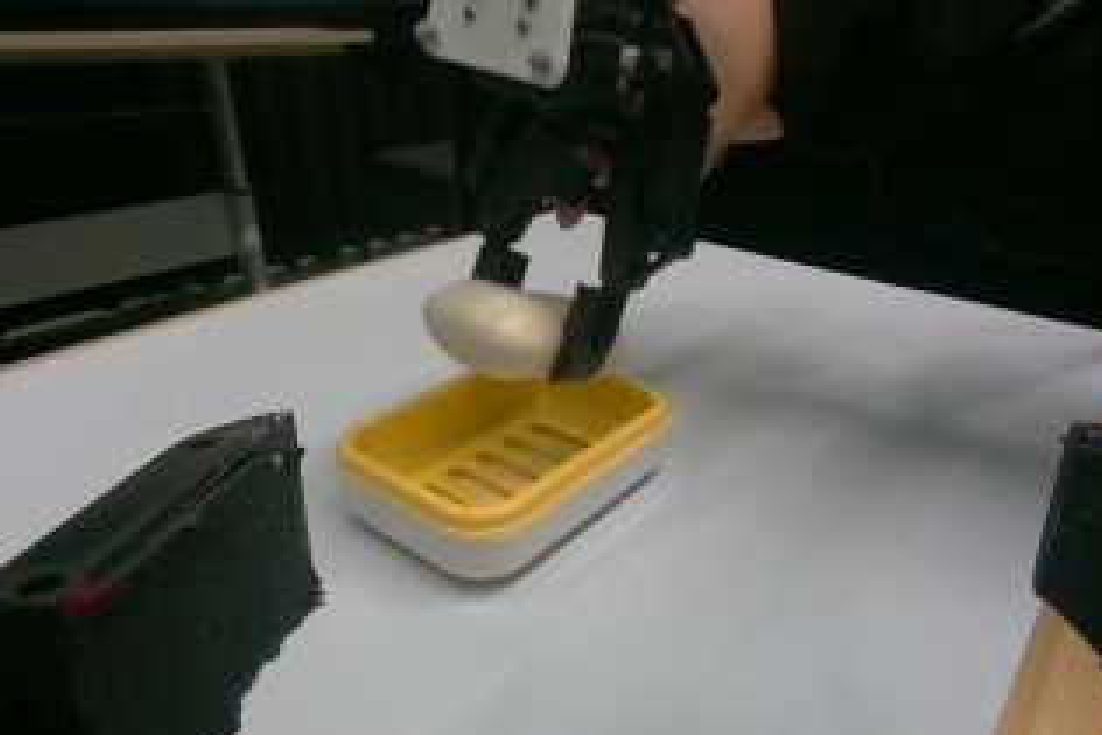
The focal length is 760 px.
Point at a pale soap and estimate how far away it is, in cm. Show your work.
Location: (505, 330)
Edges: (425, 316), (559, 343)
Span in the image = sqrt((559 - 425)^2 + (343 - 316)^2) = 137 px
Physical span: about 4.9 cm
Depth = focal length * physical span / span in the image = 760 * 4.9 / 137 = 27.2 cm
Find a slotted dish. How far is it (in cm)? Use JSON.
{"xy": [502, 470], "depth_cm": 33.0}
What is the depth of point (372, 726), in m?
0.23
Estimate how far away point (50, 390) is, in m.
0.41
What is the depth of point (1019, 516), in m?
0.33
